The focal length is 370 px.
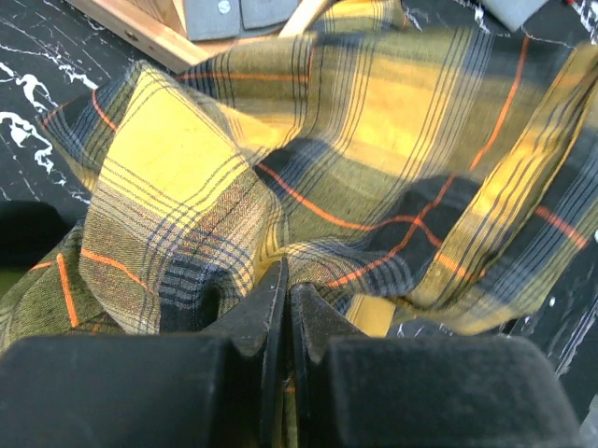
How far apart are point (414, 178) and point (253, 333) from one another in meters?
0.127

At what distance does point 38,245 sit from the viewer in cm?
30.3

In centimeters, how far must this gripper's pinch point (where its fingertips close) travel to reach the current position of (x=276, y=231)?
1.7

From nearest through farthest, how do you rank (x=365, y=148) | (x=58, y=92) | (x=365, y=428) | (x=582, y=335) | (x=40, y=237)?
1. (x=365, y=428)
2. (x=365, y=148)
3. (x=40, y=237)
4. (x=58, y=92)
5. (x=582, y=335)

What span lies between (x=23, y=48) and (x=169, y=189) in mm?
344

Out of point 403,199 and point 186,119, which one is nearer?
point 186,119

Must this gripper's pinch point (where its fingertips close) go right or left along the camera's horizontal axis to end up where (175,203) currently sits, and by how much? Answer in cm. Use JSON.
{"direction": "left", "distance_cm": 3.8}

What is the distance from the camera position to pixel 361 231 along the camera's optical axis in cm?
16.4

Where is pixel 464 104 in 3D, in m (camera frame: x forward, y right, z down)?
(0.172, 0.082, -0.058)

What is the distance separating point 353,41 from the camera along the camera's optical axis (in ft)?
0.609

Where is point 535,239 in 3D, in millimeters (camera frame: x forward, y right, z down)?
(138, 93, 5)

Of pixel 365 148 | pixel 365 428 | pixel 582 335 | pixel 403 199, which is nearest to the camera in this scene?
pixel 365 428

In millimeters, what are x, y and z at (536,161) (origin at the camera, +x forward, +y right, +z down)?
(148, 100, -26)

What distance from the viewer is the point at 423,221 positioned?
0.493 ft

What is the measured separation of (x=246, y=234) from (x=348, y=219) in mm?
56

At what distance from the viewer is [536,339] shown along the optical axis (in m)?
0.380

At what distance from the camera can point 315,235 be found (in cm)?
16.4

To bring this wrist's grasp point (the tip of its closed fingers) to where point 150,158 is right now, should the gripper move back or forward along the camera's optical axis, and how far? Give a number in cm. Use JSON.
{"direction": "back", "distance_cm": 2.1}

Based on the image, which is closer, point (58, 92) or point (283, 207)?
point (283, 207)

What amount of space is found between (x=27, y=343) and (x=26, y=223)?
0.304 meters

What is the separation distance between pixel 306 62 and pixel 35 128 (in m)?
0.293

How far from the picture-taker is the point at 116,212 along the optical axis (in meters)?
0.127

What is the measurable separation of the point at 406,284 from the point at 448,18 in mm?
363

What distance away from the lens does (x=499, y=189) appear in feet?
0.486

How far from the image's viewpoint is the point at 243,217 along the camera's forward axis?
5.30 inches

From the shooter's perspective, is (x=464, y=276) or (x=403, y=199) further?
(x=403, y=199)

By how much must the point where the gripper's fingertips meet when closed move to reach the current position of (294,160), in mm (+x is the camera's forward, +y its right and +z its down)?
(38, 3, -53)
